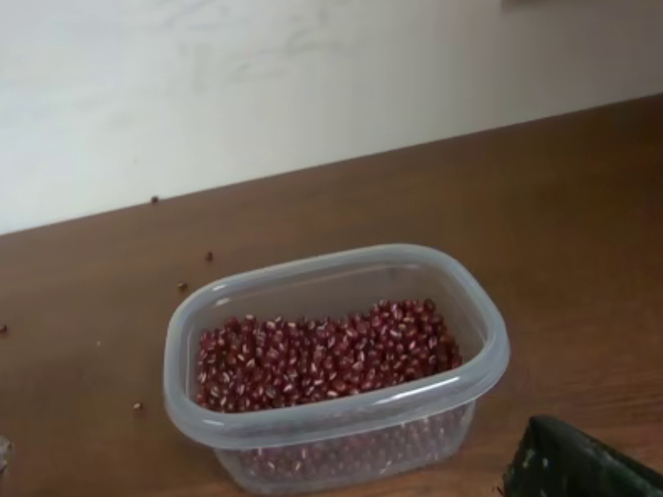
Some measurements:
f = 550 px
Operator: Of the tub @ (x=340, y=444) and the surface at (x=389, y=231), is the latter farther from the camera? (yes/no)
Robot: yes
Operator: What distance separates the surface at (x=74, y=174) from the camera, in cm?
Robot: 57.4 cm
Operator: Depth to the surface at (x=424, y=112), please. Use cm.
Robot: 63.2 cm
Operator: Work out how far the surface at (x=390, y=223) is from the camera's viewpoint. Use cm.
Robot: 50.0 cm
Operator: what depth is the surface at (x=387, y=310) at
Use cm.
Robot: 32.2 cm
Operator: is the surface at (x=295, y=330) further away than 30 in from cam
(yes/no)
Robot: no
